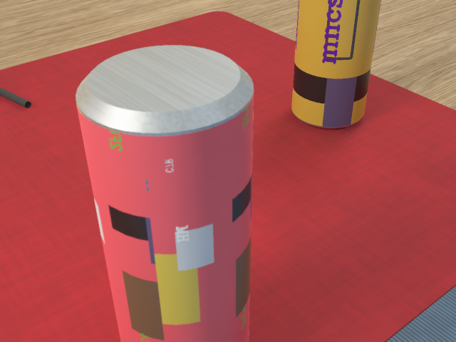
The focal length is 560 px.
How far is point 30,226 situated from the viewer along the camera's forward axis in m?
0.315

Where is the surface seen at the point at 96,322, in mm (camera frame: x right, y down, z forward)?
(-61, 70, 259)

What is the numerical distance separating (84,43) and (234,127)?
41.8 centimetres

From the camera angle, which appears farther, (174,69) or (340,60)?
(340,60)

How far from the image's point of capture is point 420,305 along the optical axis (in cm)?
26.5

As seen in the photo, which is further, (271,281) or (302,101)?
(302,101)

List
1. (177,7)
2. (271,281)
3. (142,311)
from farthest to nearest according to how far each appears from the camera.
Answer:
(177,7) > (271,281) > (142,311)

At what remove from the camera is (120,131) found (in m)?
0.148

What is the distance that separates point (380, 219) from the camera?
0.317 metres

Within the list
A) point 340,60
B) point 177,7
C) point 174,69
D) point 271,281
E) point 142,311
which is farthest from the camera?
point 177,7

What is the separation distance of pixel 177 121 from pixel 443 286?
7.43 inches

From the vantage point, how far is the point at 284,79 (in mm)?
464

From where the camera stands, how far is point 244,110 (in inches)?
6.23

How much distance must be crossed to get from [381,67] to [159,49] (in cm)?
34.5

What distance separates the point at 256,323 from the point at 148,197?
0.122 m

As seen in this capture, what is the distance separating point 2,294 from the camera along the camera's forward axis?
273mm

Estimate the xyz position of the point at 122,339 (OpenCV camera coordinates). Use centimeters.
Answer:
(-4.1, 6.5, 21.6)

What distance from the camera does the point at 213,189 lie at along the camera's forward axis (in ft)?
0.532

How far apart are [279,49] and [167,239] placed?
377 millimetres

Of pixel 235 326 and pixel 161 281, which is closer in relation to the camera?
pixel 161 281

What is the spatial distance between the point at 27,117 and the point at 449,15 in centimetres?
43.7

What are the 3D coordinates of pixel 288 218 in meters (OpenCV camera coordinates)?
(0.034, 0.027, 0.318)

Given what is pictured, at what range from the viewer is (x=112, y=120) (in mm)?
149
